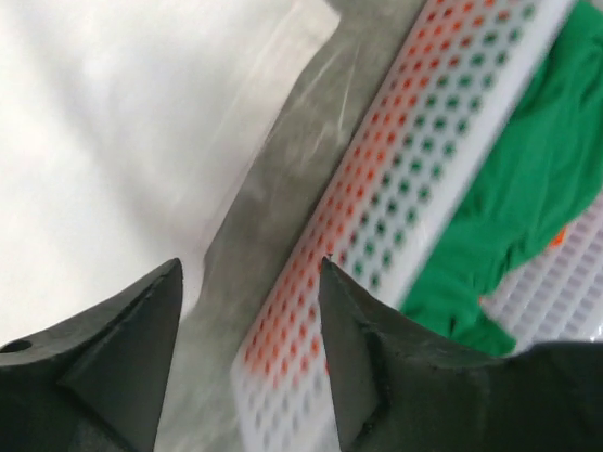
> How far do I shift left or right to line up with the white cloth at <95, 100>? Reply in plain English.
The lateral move that lines the hand up with the white cloth at <95, 100> is 2.7 in to the left.
> Still short of the white cloth at <95, 100> after the jaws advance 1.5 in straight ahead? Reply YES or NO.
YES.
> Is the basket at <478, 40> to the gripper's left or to its right? Reply in plain English.
Relative to the gripper, the basket at <478, 40> is on the right.
> I need the approach-axis distance from the fingertips to the basket at <478, 40>. Reply in plain English.
Along the tool axis, the basket at <478, 40> sits beyond the tool tip by 3.8 in.
